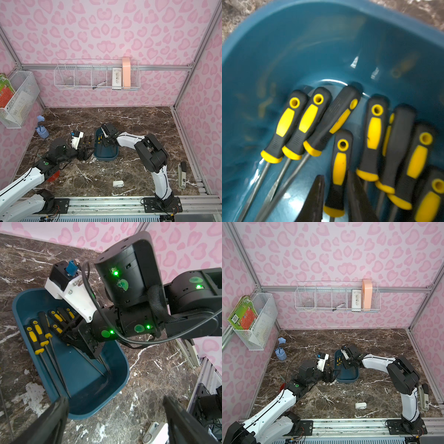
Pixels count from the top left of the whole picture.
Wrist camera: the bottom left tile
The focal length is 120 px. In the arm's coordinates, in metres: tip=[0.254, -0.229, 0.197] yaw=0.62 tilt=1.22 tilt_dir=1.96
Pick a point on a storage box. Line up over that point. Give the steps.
Storage box: at (80, 385)
Going straight down, the gripper lands at: (59, 424)
Error right in the image ≈ 0.023 m
Error up in the image ≈ 0.065 m
Image right, in the arm's axes = (cos(yaw), sin(yaw)) = (cos(0.62), sin(0.62)) = (0.814, 0.581)
Image up, in the arm's axes = (-sin(yaw), cos(yaw)) = (-0.581, 0.814)
Move = error right × image right + error up × image up = 0.023 × (0.814, 0.581) + 0.065 × (-0.581, 0.814) = (-0.019, 0.066) m
Goal = tip + move = (0.254, -0.229) + (-0.019, 0.066) = (0.235, -0.163) m
Distance to move = √((-0.019)² + 0.066²) = 0.069 m
Already lined up (within 0.02 m)? 0.069 ≥ 0.02, so no
